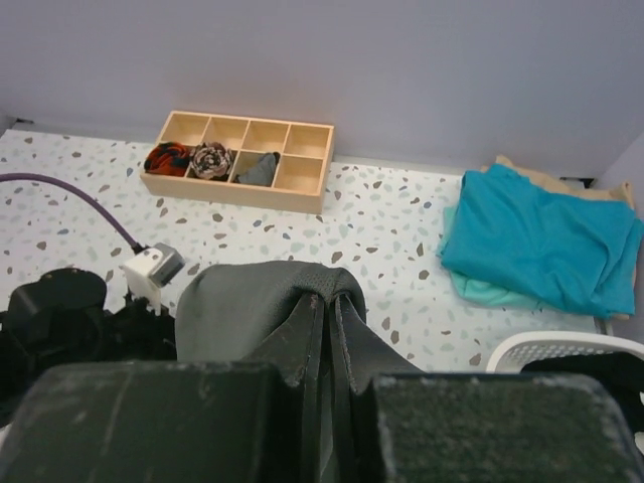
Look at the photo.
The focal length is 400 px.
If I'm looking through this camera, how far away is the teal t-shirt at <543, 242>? Around 22.4 inches
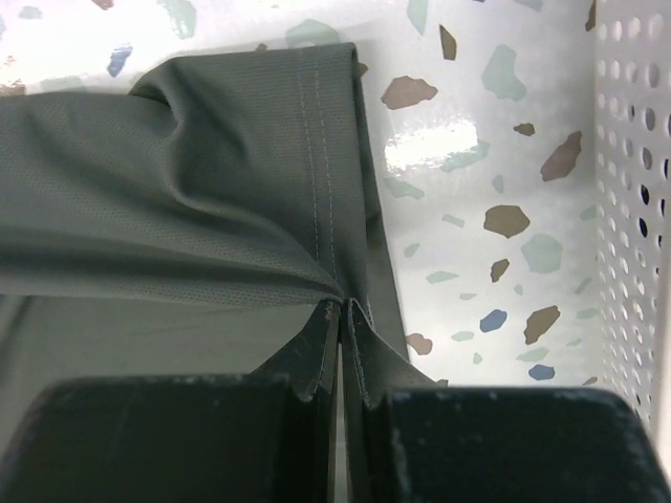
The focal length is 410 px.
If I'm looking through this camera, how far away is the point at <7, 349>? Around 8.5 inches
